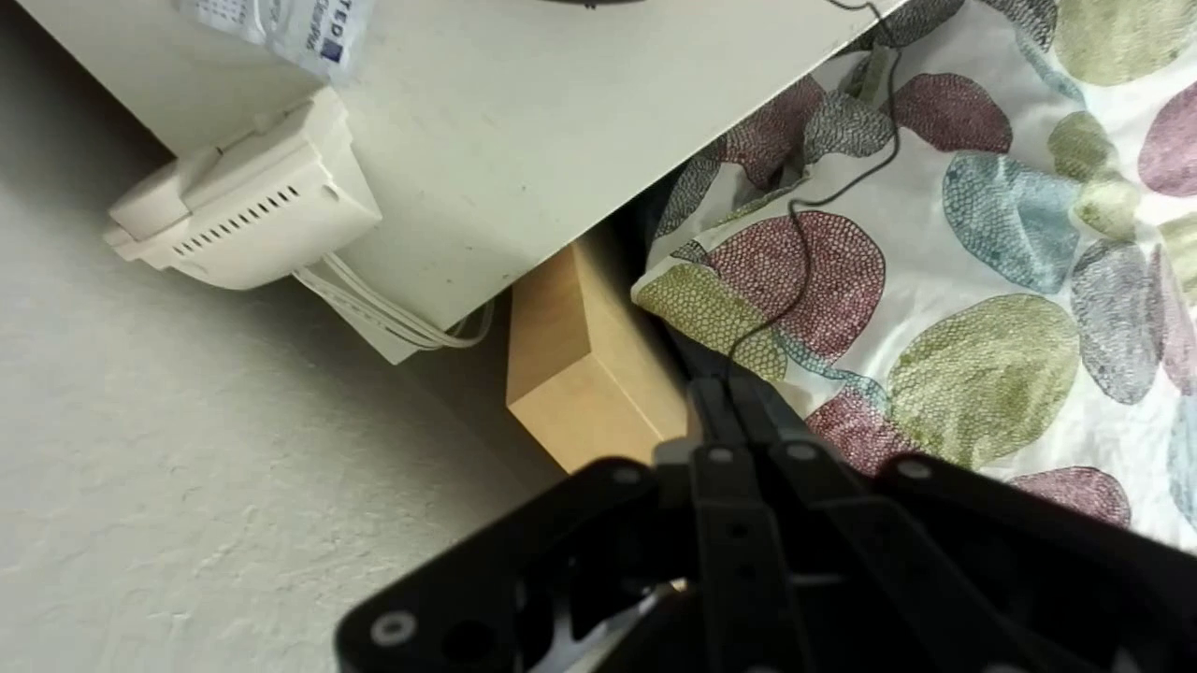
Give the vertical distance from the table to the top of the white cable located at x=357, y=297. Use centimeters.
Its top is 2.1 cm up.
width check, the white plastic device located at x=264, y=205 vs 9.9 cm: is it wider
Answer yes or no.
no
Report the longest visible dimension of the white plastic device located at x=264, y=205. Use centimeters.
10.1 cm.
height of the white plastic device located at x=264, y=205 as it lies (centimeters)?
It's 7.2 cm tall.
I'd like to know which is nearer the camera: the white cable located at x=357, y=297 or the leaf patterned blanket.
The white cable is closest.
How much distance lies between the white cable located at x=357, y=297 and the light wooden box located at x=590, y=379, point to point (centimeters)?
Close to 14.1 cm.
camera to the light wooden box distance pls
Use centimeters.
Around 32.2 cm.
